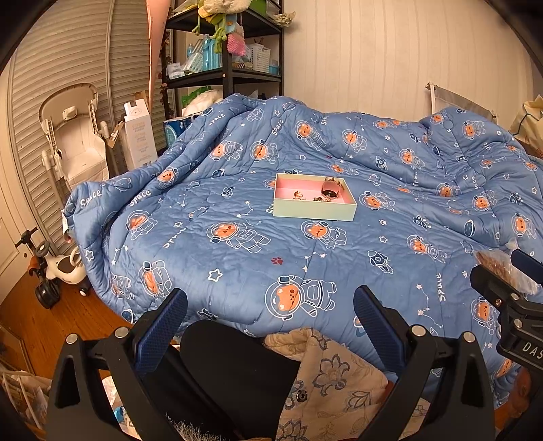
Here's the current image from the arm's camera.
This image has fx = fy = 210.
Relative to the camera, the quilt at (238, 258) sits at a depth of 14.6 inches.
Relative to the camera, the point at (386, 271) sits at a depth of 13.5 inches.
Relative to the camera, the point at (133, 110) sits at a depth of 23.5 inches.
Relative to the camera, the point at (224, 361) sits at a depth of 10.3 inches.
